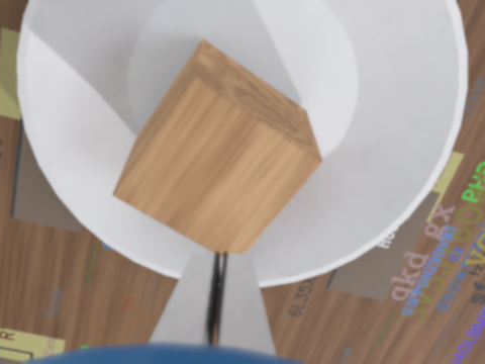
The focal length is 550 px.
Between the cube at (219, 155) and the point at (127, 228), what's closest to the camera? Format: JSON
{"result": "cube at (219, 155)"}
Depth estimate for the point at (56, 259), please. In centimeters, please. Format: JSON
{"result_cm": 25.9}
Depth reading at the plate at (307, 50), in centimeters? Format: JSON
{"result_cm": 21.1}
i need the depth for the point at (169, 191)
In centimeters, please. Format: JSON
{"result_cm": 18.1}
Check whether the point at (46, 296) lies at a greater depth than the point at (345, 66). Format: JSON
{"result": true}
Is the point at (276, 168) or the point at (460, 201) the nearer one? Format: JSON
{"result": "point at (276, 168)"}
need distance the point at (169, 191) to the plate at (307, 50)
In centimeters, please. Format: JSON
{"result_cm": 7.9}
